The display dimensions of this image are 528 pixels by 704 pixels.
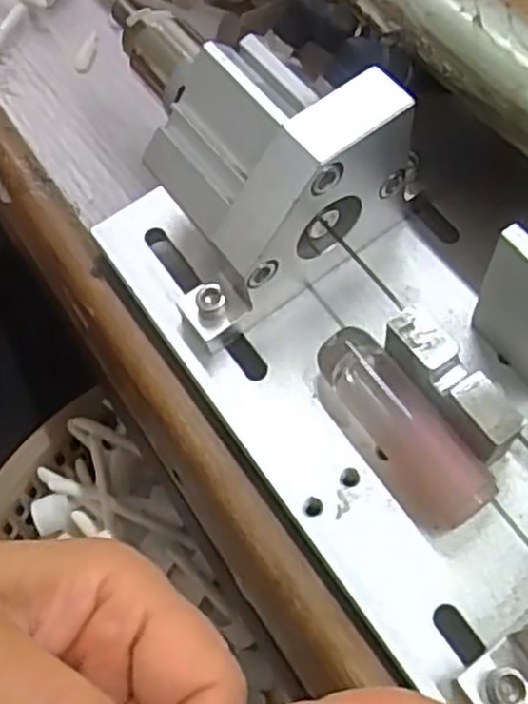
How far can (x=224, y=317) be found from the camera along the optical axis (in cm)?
26.0

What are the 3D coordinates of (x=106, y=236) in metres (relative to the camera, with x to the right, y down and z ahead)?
(-0.062, -0.046, 0.294)

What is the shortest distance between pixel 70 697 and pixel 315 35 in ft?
0.663

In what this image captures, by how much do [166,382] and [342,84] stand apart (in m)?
0.122

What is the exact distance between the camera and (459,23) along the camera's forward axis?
0.740 feet

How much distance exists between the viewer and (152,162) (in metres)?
0.265

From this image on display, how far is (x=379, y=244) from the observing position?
280 millimetres

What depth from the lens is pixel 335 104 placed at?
0.750 feet

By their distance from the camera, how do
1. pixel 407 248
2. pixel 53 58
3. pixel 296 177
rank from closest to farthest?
pixel 296 177
pixel 407 248
pixel 53 58

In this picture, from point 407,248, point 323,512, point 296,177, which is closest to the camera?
point 296,177

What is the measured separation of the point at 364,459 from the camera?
0.252 metres

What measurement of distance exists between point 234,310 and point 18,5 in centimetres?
24.3

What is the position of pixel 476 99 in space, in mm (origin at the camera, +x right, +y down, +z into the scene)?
(68, -81, 232)

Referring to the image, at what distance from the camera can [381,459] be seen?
0.822ft

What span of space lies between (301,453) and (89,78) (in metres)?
0.234

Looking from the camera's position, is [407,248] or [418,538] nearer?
[418,538]

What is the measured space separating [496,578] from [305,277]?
0.389 ft

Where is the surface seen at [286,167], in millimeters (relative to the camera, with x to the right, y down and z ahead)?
(7, -55, 222)

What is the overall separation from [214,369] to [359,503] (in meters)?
0.068

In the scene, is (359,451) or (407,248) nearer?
(359,451)

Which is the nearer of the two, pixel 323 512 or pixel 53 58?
pixel 323 512

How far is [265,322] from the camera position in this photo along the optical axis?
0.896 ft

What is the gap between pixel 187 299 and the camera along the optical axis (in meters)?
0.266
